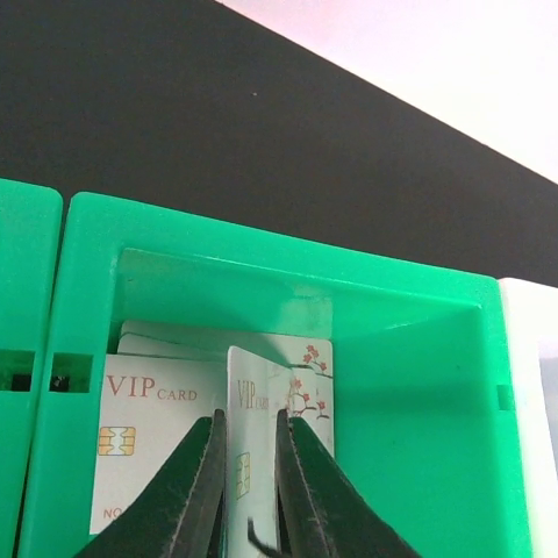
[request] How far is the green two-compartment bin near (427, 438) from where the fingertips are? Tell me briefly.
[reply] Something like 7.1 cm.
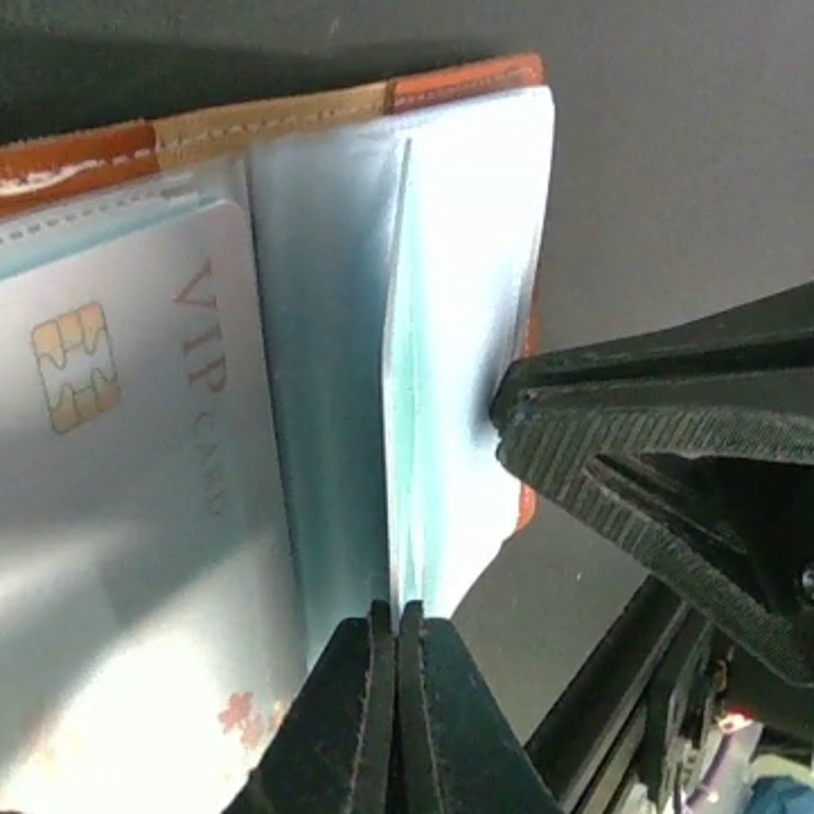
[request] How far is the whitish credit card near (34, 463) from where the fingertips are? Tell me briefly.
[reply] Something like 4.3 cm.
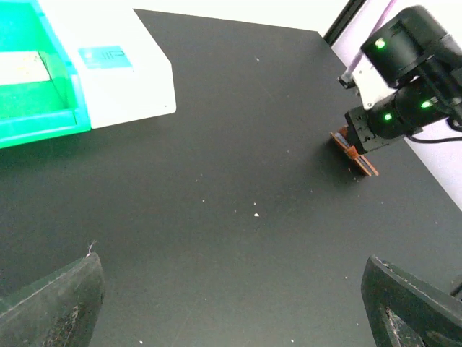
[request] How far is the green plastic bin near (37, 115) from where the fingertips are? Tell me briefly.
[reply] Something like 31.9 cm.
